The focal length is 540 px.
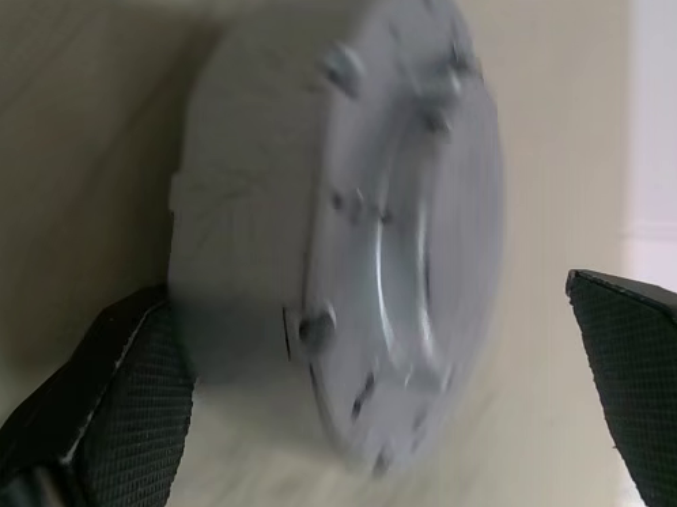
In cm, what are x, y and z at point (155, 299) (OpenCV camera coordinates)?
(-2.7, 0.7, 7.9)

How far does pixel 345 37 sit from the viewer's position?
0.071m

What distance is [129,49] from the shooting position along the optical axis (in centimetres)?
8.3

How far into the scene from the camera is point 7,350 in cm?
7.4

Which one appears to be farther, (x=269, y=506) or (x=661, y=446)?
(x=269, y=506)

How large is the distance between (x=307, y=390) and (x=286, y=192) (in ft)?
0.089

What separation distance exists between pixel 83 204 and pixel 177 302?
21 mm

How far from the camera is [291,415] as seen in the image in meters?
0.079

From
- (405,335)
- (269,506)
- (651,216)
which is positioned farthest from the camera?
(651,216)

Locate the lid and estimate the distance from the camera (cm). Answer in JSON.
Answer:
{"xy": [413, 218], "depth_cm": 7.9}

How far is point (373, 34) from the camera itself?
0.074m

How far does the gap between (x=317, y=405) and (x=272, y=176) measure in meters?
0.032

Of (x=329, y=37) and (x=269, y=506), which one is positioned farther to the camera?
(x=269, y=506)

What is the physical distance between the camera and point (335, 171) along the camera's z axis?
67mm

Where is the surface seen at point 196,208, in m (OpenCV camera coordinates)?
(-0.020, -0.006, 0.075)

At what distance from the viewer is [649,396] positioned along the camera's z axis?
3.06 inches

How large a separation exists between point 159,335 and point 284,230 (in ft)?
0.085

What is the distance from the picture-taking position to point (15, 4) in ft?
0.225
